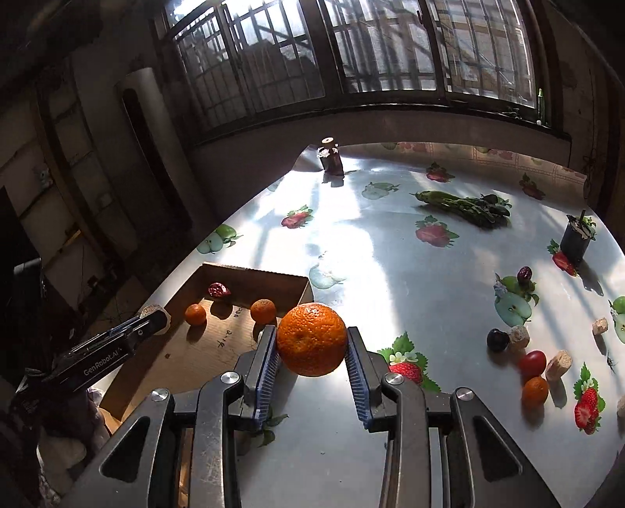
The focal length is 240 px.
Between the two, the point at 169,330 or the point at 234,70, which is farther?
the point at 234,70

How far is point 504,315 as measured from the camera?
0.716ft

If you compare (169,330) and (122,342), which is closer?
(122,342)

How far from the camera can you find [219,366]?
0.265m

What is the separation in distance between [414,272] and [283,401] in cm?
23.3

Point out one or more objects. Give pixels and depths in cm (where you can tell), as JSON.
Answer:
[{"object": "dark plum", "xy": [497, 339], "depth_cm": 18.7}, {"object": "small bottle", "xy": [331, 156], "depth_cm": 60.9}, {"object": "red tomato", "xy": [532, 364]}, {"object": "dark cup", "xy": [577, 238]}, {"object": "worktop", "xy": [391, 274], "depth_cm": 31.6}]

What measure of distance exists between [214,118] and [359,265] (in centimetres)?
210.4

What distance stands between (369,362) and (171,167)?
2.012 m

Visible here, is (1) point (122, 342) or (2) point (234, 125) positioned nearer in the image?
(1) point (122, 342)

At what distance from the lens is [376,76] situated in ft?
3.220

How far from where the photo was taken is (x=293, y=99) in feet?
4.442

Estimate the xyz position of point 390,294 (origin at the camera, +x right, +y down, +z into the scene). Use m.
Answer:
(0.104, 0.032, 0.292)

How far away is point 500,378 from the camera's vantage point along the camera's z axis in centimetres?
17.0

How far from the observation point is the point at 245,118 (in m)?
1.503

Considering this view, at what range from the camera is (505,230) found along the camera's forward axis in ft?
1.042

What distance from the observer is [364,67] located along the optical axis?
0.967 m

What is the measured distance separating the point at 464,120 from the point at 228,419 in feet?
4.406

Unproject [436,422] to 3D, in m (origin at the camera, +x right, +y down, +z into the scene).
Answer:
(0.045, 0.053, 0.062)
